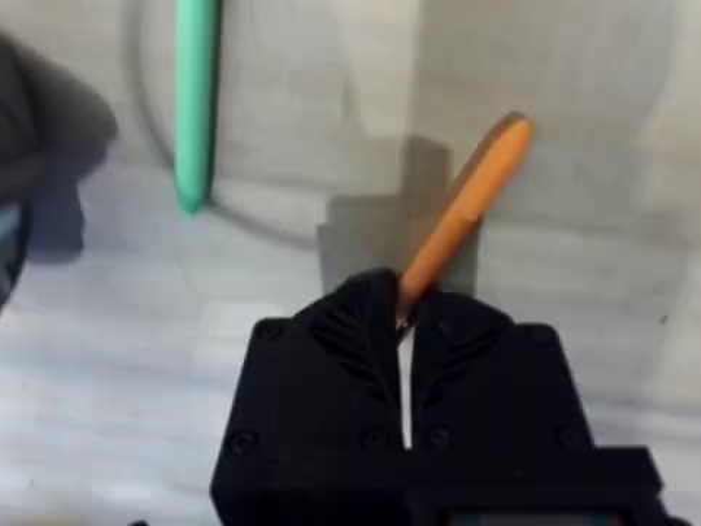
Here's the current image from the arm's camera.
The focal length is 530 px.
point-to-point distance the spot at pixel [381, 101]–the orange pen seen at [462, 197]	4.6 centimeters
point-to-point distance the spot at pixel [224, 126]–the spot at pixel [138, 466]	21.0 centimeters
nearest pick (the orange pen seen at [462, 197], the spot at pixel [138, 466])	the orange pen seen at [462, 197]
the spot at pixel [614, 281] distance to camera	19.5 centimeters
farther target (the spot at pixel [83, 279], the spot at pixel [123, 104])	the spot at pixel [83, 279]
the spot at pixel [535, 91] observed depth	15.9 centimeters
